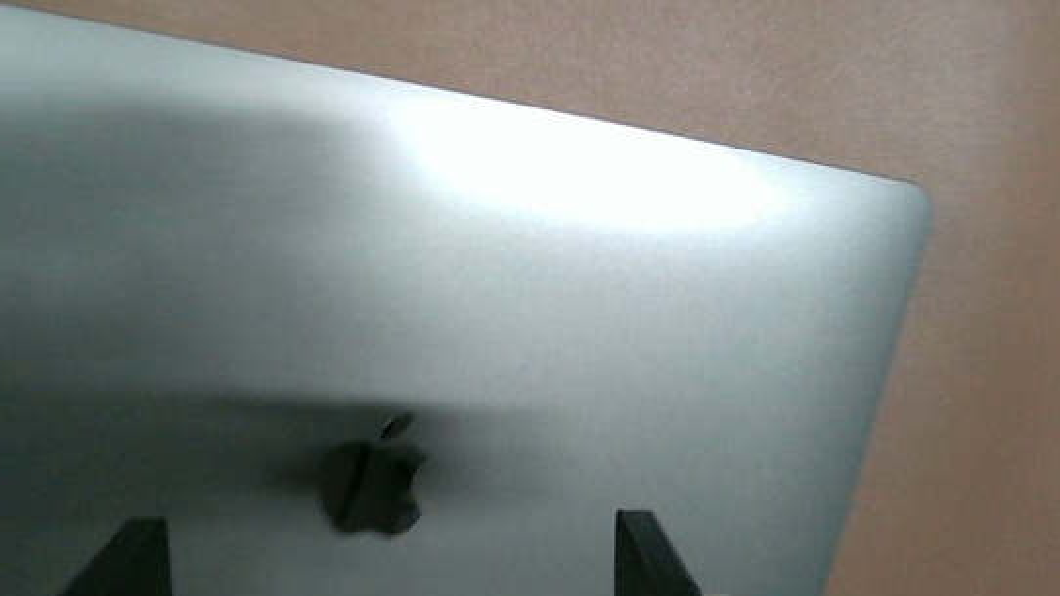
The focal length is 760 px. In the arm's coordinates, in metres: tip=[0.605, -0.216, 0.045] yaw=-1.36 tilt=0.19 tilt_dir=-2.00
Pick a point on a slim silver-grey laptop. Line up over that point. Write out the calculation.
Slim silver-grey laptop: pixel (132, 272)
Going straight down, the gripper lands at: (381, 435)
Offset right in the picture: about -0.061 m
Offset up in the picture: about 0.050 m
Picture right, in the arm's axes = (cos(yaw), sin(yaw)) = (cos(-1.36), sin(-1.36)) = (0.209, -0.978)
Picture up, in the arm's axes = (-sin(yaw), cos(yaw)) = (0.978, 0.209)
Move = offset right * picture right + offset up * picture up = -0.061 * (0.209, -0.978) + 0.050 * (0.978, 0.209) = (0.036, 0.070) m
Target = tip + move = (0.605, -0.216) + (0.036, 0.070) = (0.641, -0.146) m
Length of the move = sqrt(0.036^2 + 0.070^2) = 0.079 m
Lined up before moving (within 0.02 m)? 0.079 >= 0.02, so no
